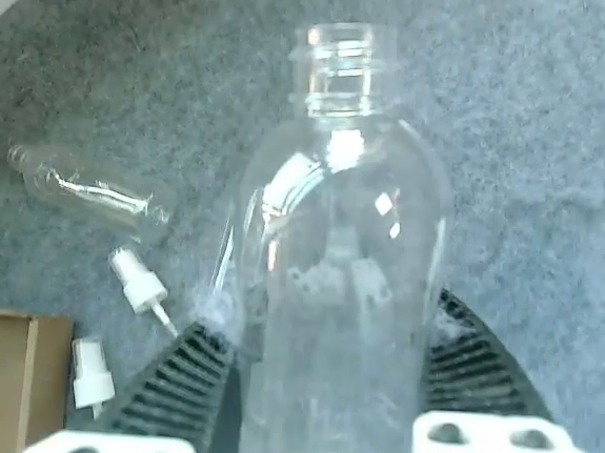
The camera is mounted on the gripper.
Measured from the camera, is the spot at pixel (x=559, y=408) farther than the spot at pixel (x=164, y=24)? nope
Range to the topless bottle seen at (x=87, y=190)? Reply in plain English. Somewhere near 0.33 m.
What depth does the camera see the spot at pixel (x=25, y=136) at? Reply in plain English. Somewhere near 0.35 m.
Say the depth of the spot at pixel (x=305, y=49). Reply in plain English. Roughly 0.33 m.
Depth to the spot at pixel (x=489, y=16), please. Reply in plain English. Around 0.32 m.
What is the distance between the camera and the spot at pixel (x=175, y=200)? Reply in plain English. Estimated at 0.32 m.
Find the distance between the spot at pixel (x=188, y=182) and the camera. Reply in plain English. It's 0.33 m away.
